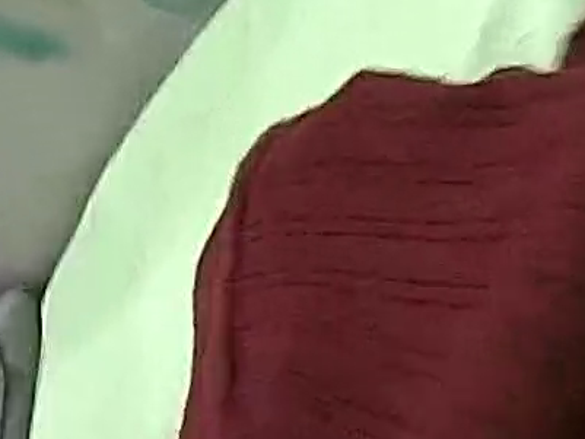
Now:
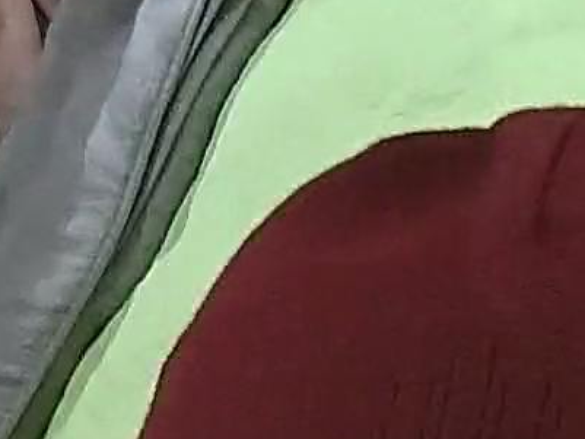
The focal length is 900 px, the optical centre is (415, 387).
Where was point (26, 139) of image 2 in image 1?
out of view
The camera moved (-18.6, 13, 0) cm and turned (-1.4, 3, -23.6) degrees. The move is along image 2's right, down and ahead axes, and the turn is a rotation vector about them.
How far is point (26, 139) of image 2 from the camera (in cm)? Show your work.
Match in image 1: out of view, so can't triangulate
Estimated depth ~ 70.8 cm
